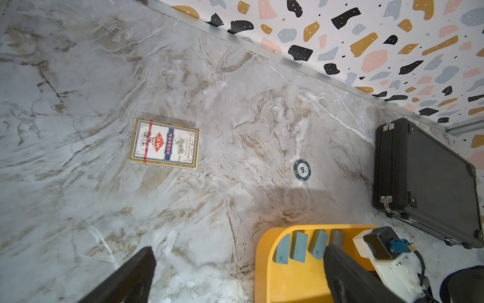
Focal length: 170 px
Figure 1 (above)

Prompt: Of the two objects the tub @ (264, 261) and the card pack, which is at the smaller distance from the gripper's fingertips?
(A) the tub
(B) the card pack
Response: A

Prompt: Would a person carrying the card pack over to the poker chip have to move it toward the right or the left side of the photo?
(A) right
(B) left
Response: A

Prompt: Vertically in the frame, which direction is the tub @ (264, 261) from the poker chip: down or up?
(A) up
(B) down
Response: B

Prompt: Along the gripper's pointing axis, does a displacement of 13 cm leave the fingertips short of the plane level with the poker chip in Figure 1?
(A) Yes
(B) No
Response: A

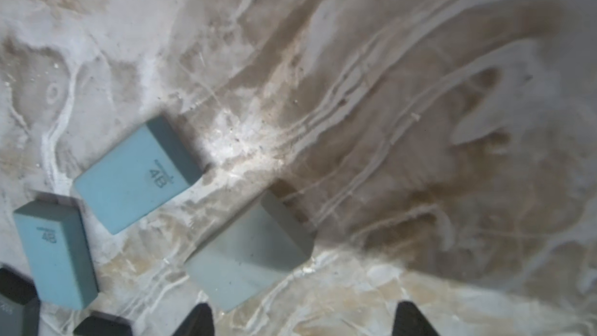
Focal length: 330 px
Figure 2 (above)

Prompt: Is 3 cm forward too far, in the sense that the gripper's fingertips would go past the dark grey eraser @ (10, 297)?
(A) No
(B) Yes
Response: A

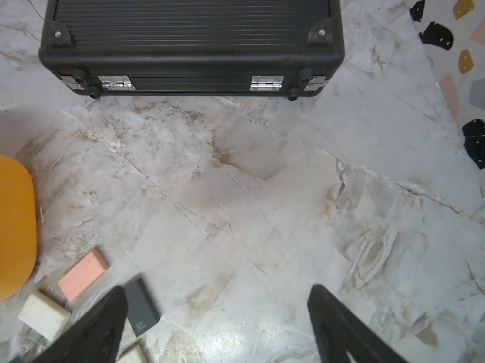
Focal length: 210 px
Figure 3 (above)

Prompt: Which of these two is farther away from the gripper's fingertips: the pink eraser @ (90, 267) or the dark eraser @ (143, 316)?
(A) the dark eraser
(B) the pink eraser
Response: B

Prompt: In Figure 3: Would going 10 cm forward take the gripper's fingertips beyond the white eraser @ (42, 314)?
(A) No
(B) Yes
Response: B

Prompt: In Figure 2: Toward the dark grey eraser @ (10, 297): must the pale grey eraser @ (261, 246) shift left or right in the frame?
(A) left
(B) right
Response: A

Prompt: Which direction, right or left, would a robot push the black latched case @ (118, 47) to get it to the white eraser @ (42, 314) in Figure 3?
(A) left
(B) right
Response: A

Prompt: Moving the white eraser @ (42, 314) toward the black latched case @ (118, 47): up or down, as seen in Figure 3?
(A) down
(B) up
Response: B

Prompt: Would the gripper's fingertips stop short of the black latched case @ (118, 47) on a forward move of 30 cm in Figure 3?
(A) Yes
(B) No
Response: B

